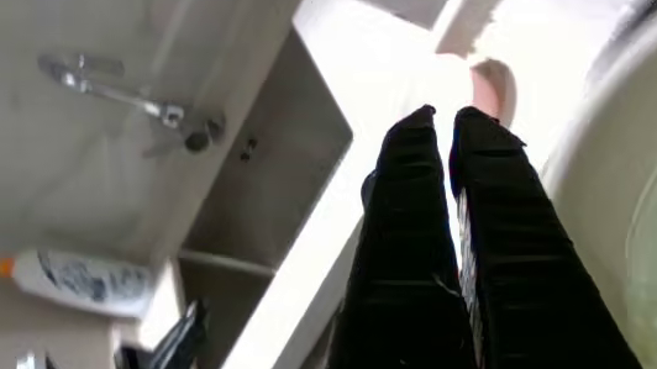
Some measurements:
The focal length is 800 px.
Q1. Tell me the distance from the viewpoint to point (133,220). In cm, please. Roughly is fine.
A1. The camera is 164 cm from point (133,220).

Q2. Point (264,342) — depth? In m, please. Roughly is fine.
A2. 1.12 m from the camera.

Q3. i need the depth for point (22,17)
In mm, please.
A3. 1383 mm.

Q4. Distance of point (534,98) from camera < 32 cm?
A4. No

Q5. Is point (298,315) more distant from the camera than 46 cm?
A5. Yes

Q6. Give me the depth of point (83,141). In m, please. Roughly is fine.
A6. Looks like 1.53 m.

